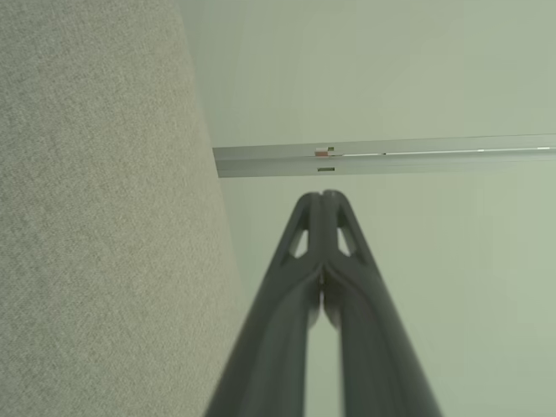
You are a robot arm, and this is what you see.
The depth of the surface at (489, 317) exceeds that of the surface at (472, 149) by 25 cm.
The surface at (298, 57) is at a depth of 70 cm.
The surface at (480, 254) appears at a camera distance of 90 cm.
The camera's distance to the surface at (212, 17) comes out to 67 cm.
